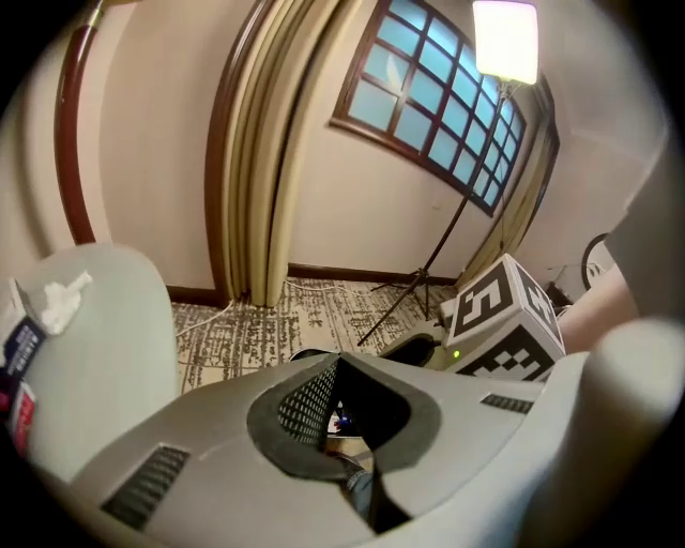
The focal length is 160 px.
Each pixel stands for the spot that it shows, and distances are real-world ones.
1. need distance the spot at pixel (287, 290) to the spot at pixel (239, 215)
535 millimeters
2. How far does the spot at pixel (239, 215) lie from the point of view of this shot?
584 millimeters
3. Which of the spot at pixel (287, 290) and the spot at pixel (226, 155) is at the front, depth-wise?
The spot at pixel (226, 155)
